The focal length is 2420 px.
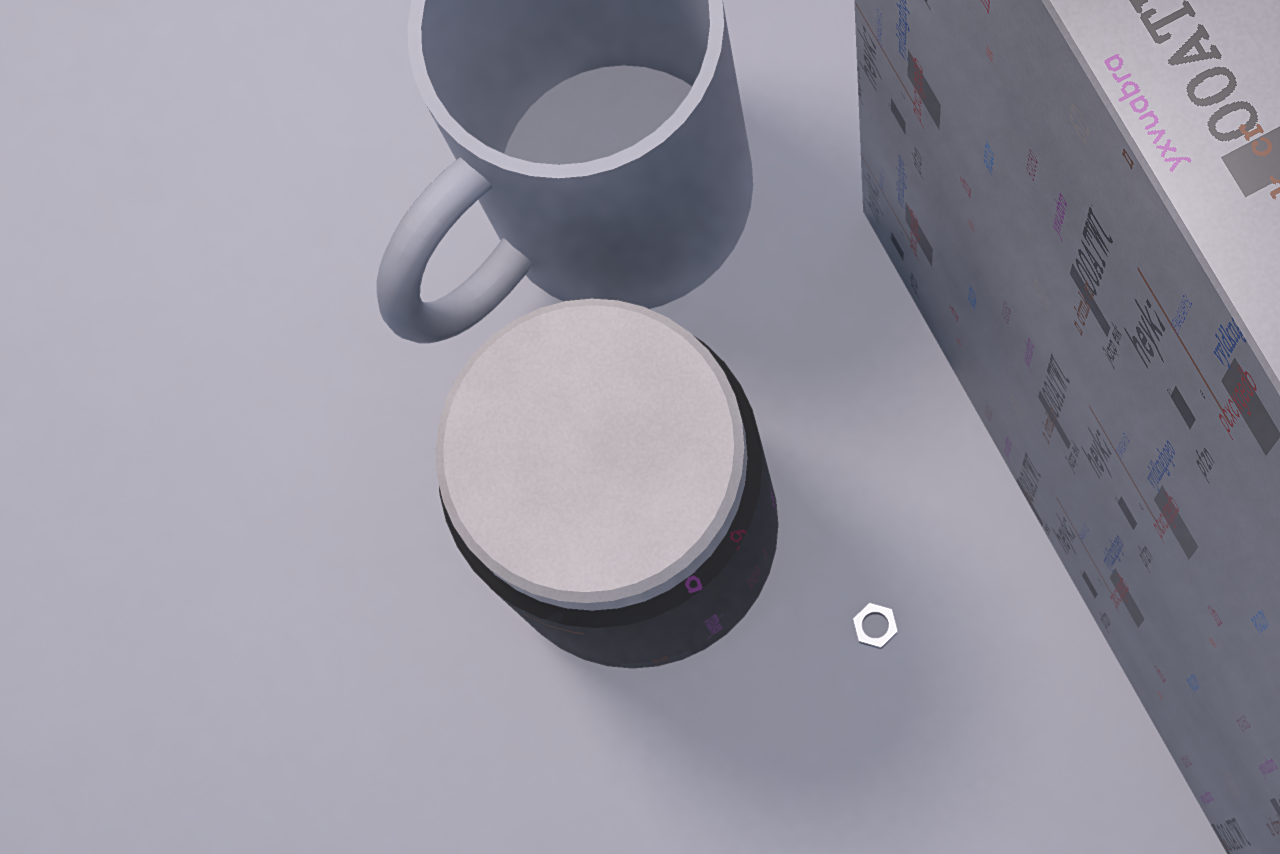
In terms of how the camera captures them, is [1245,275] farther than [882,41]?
No

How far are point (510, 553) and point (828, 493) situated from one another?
124 millimetres

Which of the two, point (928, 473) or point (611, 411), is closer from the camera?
point (611, 411)

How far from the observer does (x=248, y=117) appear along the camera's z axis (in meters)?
0.644

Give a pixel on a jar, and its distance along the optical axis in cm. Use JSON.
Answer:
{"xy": [608, 482], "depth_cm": 50.9}

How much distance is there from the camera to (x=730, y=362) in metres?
0.617

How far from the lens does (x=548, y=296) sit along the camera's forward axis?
24.62 inches

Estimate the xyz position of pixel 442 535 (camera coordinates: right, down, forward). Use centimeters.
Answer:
(-5.0, 2.8, 61.5)

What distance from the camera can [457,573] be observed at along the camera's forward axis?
2.008 feet

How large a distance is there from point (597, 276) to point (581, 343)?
0.247 feet

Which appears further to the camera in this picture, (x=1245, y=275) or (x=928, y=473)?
(x=928, y=473)

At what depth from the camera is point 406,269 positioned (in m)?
0.537

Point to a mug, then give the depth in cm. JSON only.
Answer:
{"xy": [571, 113], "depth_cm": 63.1}

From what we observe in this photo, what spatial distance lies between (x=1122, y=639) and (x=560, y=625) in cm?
13.6

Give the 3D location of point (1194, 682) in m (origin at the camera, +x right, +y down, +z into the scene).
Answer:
(0.115, 0.053, 0.503)

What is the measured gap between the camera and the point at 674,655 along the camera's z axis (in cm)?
58.5

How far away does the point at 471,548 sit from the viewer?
20.11 inches

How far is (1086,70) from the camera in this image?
34.1 centimetres

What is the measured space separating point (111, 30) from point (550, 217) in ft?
0.574
